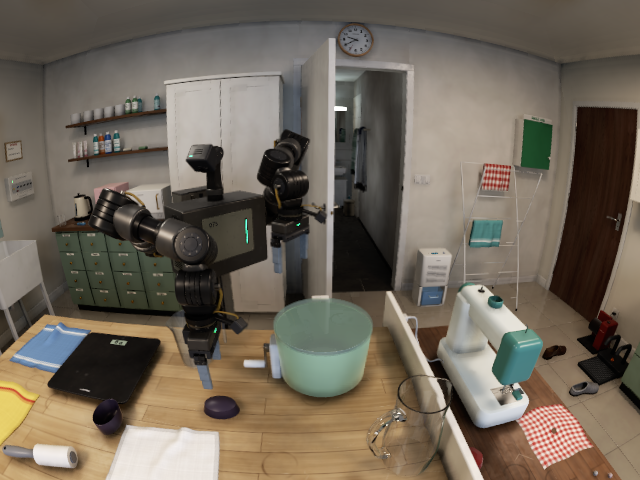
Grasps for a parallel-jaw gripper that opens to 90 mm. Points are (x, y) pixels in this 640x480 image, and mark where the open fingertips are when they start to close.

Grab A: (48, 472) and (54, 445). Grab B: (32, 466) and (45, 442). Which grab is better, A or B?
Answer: A

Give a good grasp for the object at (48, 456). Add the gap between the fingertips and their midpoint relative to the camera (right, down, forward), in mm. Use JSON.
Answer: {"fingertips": [[67, 474], [73, 444]], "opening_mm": 90, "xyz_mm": [-555, 485, 463]}

